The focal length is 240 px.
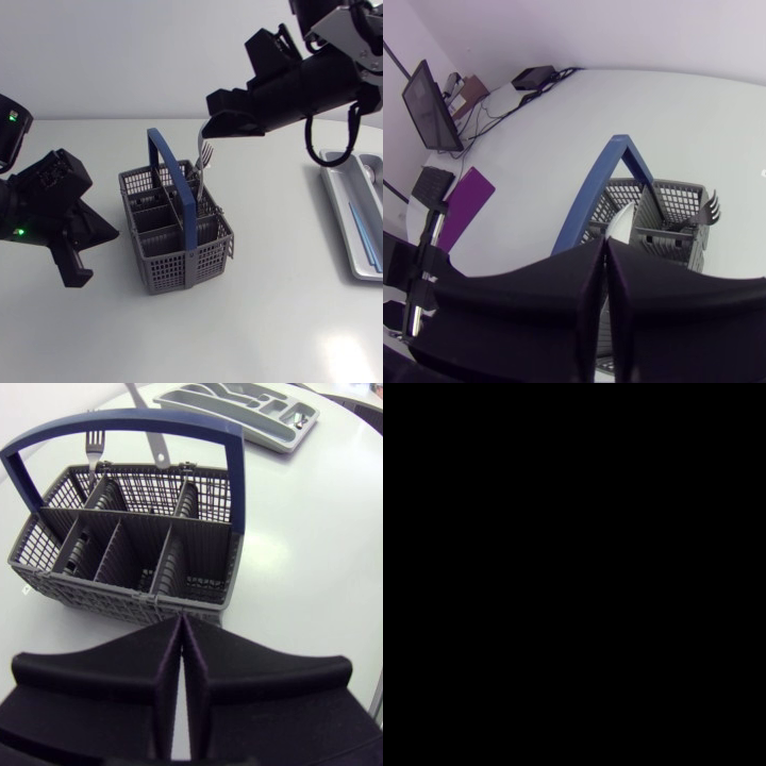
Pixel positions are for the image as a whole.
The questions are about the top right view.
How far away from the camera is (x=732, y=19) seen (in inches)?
13.56

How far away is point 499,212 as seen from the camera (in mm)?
601

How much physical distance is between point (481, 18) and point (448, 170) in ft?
2.819

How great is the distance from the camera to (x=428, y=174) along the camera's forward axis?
3.346 feet

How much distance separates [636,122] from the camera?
1.773 ft

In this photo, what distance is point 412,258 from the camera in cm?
20.0

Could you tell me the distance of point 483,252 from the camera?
0.546 meters

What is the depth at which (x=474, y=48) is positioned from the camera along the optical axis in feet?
4.726

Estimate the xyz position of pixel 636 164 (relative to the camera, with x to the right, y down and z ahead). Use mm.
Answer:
(65, -29, 248)

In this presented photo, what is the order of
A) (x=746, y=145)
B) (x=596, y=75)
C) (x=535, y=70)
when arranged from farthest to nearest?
(x=535, y=70) → (x=596, y=75) → (x=746, y=145)

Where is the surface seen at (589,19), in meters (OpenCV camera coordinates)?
(0.028, -0.554, 0.640)

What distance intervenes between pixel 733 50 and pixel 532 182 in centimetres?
60.0

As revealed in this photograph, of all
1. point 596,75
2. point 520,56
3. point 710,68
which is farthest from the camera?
point 520,56

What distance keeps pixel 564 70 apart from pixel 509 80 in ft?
2.526

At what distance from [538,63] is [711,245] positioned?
1.118 m

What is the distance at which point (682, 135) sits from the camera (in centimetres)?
45.0

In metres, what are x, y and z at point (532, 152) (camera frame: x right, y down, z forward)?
(-0.122, -0.109, 0.681)

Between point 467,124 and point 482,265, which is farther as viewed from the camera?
point 467,124

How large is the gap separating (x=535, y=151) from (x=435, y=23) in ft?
6.429

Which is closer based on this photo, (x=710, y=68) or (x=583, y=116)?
(x=710, y=68)

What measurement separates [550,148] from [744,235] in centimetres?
51.1

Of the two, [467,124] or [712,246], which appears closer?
[712,246]

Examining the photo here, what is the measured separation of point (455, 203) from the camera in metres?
0.755
